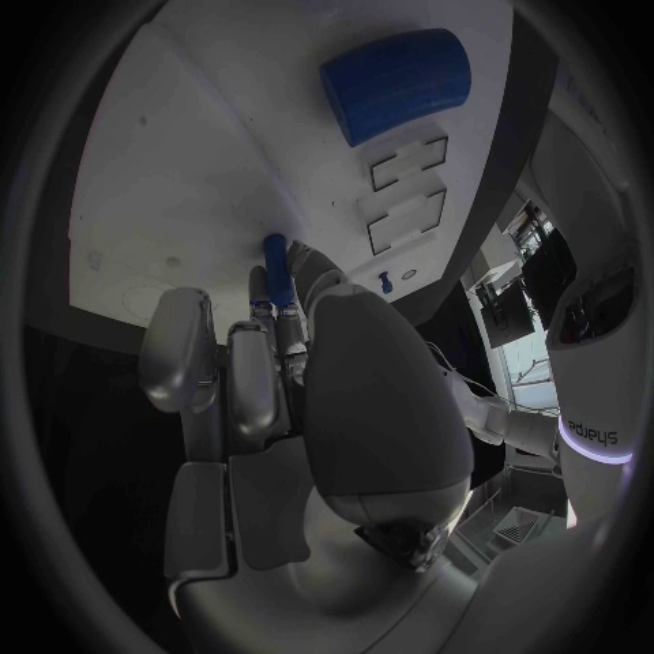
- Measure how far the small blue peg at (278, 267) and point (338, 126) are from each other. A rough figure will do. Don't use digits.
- Eight centimetres
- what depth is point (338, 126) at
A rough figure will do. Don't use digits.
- Eight centimetres
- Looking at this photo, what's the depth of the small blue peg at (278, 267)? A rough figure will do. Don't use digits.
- Eleven centimetres
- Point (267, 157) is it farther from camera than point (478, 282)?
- Nope
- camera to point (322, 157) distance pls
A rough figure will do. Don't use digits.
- Nine centimetres
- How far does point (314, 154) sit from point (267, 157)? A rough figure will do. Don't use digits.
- Three centimetres
